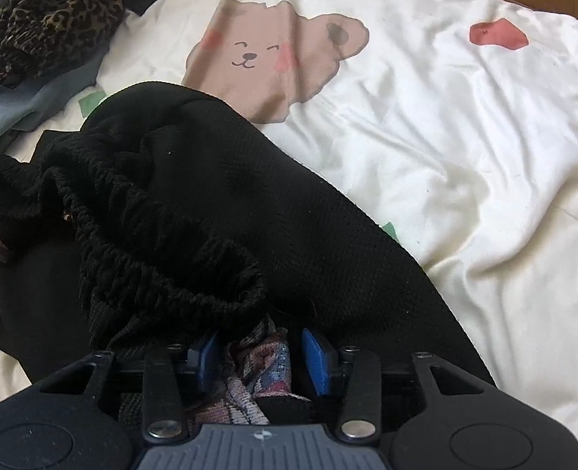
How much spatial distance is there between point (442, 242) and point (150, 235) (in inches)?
6.46

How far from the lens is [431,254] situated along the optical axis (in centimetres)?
18.6

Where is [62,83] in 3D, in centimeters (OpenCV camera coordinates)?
(-30.1, -21.4, 33.4)

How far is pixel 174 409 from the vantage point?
0.194 ft

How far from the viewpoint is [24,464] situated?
0.032 meters

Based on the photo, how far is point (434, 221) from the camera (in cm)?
19.6

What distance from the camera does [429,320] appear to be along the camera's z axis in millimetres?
139

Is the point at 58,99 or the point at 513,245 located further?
the point at 58,99

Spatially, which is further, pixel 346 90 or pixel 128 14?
pixel 128 14

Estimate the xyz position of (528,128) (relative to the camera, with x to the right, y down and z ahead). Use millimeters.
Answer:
(196, -89, 206)

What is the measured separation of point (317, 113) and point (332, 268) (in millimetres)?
164

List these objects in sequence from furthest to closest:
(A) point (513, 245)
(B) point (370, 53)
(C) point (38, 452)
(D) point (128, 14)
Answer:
1. (D) point (128, 14)
2. (B) point (370, 53)
3. (A) point (513, 245)
4. (C) point (38, 452)

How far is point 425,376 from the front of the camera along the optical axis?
7.3cm

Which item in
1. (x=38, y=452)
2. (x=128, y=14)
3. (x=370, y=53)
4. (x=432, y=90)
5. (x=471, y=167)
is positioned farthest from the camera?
(x=128, y=14)

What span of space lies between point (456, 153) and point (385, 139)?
0.056 m

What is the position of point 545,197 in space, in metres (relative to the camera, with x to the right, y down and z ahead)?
(0.182, -0.029, 0.180)

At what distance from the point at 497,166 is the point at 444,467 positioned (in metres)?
0.220

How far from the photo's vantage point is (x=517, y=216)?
0.178 m

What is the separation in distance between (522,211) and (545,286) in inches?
2.00

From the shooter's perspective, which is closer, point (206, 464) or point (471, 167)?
point (206, 464)

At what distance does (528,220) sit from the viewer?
6.84 inches

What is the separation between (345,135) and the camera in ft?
0.814

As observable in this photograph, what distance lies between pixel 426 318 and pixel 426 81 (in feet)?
0.722
